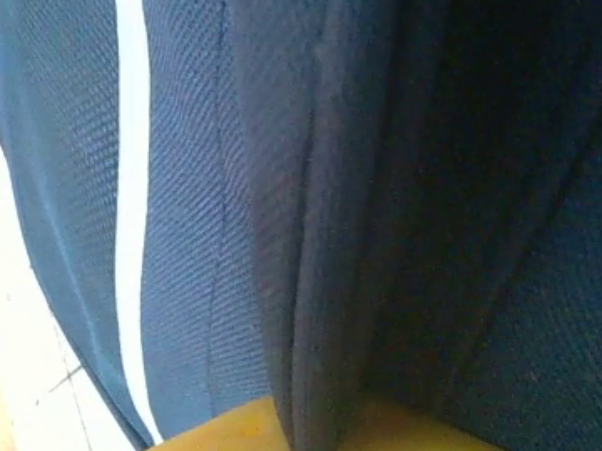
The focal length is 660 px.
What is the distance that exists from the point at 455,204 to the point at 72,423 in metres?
0.53

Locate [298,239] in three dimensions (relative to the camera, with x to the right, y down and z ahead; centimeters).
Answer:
(0.0, 0.1, 6.6)

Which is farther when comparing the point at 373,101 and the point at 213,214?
the point at 213,214

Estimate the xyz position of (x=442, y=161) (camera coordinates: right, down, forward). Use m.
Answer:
(0.014, -0.006, 0.064)

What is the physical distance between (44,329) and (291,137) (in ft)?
1.77

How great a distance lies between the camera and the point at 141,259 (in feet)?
0.40

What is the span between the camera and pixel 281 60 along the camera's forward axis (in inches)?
2.41

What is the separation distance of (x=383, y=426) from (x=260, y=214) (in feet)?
0.10

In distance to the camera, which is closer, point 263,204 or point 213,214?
point 263,204

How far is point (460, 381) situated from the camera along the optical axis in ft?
0.25

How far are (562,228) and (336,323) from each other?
24 millimetres

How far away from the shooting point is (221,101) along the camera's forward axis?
0.291 feet

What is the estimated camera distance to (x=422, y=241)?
0.07 meters

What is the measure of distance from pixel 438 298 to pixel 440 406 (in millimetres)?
15

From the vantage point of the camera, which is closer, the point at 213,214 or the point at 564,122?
the point at 564,122

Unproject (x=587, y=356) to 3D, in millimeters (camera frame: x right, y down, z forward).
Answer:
(28, 13, 65)

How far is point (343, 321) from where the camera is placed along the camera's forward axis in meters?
0.07

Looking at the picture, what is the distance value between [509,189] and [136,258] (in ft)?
0.26

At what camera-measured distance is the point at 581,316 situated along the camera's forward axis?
64 mm

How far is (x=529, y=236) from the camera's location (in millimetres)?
64

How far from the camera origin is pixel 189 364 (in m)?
0.12
